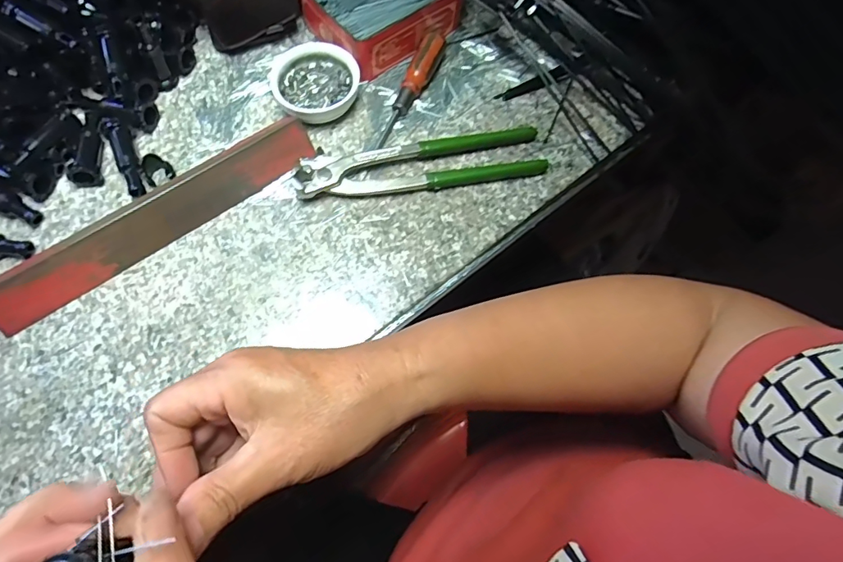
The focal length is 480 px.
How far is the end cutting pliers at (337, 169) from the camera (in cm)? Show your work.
Edges: (296, 189), (534, 127)
Physical span across the line of sight ≈ 19.6 cm
Span in the image = √((534 − 296)² + (189 − 127)²) = 246 px
Distance = focal length × physical span / span in the image = 480 × 19.6 / 246 = 38.2 cm
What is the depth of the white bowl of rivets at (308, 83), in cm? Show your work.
Edges: (269, 83), (360, 83)
Physical span across the line of sight ≈ 7.7 cm
Span in the image = 360 − 269 = 91 px
Distance = focal length × physical span / span in the image = 480 × 7.7 / 91 = 40.6 cm
